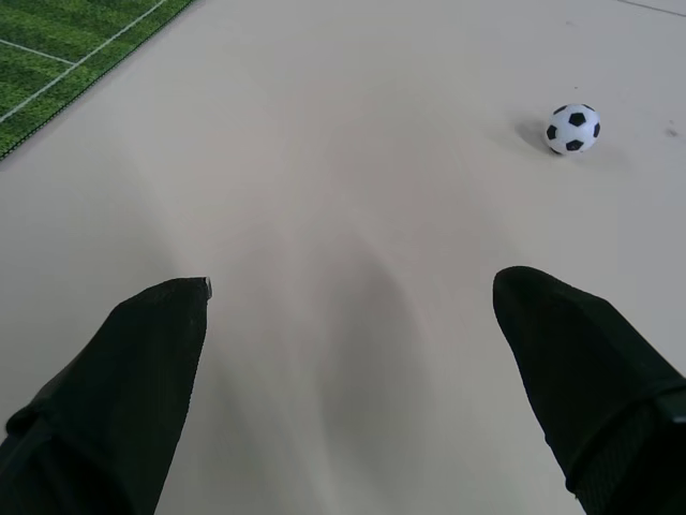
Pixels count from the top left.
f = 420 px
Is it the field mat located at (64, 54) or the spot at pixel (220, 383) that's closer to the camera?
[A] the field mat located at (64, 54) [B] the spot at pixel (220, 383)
[B]

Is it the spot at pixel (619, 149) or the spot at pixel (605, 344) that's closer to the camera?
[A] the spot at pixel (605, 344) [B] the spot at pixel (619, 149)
[A]

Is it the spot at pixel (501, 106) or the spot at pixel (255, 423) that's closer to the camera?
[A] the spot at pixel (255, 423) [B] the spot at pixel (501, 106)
[A]

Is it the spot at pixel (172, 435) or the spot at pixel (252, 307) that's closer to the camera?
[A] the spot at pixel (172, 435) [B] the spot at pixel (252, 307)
[A]

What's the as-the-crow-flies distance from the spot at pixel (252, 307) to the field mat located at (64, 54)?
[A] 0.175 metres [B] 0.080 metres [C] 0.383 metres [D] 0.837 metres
[A]

